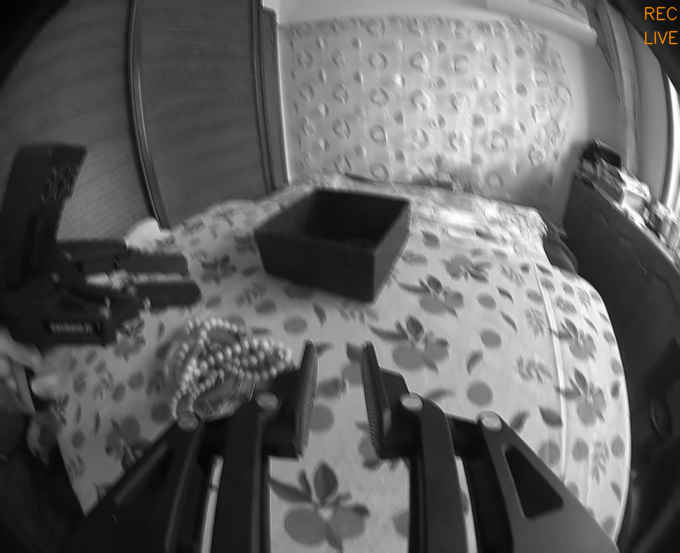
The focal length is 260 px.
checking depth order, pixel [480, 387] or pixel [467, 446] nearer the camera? Pixel [467, 446].
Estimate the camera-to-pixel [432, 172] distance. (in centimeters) 183.7 centimetres.
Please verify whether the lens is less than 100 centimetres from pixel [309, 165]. No.
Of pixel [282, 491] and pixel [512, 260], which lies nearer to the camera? Pixel [282, 491].
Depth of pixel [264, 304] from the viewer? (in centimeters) 24.5 centimetres.
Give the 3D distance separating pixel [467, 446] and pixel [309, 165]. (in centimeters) 243.7 centimetres.
